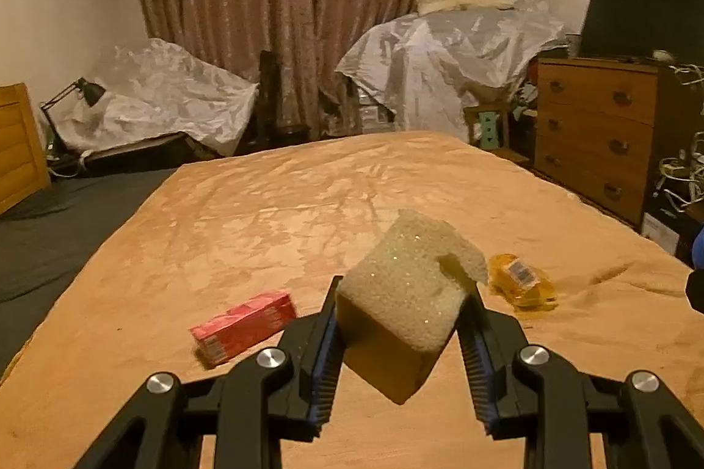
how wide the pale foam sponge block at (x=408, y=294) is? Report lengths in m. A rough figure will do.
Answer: Around 0.03 m.
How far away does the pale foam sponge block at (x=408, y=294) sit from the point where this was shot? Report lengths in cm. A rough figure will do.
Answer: Around 8 cm.
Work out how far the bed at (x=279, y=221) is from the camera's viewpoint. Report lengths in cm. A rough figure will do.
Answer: Around 74 cm.
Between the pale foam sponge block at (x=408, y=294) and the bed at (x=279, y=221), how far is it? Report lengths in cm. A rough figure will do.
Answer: Around 71 cm.
